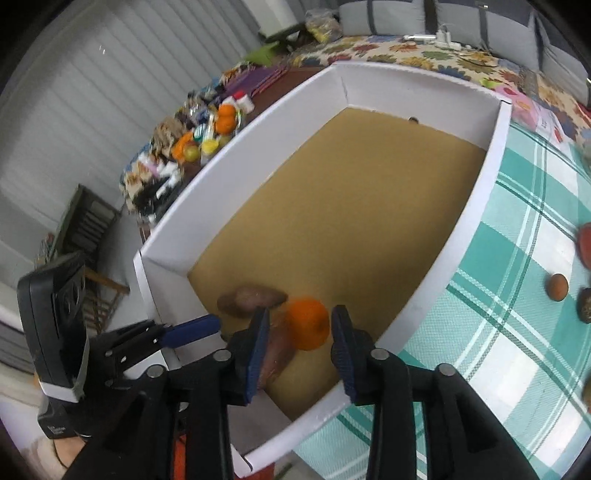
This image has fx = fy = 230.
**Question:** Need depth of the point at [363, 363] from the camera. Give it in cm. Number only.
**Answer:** 7.5

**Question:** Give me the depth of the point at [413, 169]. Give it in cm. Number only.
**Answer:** 26.7

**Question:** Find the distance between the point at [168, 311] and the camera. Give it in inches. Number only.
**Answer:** 9.1

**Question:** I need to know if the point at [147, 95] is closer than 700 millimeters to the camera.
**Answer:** Nope

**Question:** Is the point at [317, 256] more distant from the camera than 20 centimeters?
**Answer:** Yep

